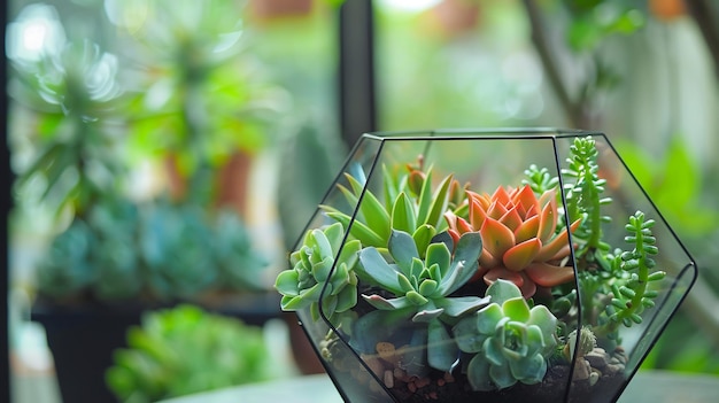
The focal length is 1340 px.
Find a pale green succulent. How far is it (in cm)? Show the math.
Position in the image: (424, 288)
Endpoints: (392, 232), (458, 355)
Size in pixels = sqrt((458 - 392)^2 + (355 - 232)^2) = 140 px
True size: about 7.5 cm
Depth = focal length * true size / size in pixels = 1340 * 7.5 / 140 = 71.8 cm
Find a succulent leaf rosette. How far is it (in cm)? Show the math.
Position in the image: (518, 237)
Endpoints: (468, 193), (571, 279)
Size in pixels = sqrt((571 - 468)^2 + (279 - 193)^2) = 134 px
True size: about 7.5 cm
Depth = focal length * true size / size in pixels = 1340 * 7.5 / 134 = 75.0 cm
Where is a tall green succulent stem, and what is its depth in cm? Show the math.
Position in the image: (638, 278)
Endpoints: (610, 335), (648, 219)
Size in pixels = sqrt((648 - 610)^2 + (335 - 219)^2) = 122 px
True size: about 7.0 cm
Depth = focal length * true size / size in pixels = 1340 * 7.0 / 122 = 76.9 cm
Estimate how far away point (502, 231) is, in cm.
73.3
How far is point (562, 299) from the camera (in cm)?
75.8
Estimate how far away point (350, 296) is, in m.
0.732
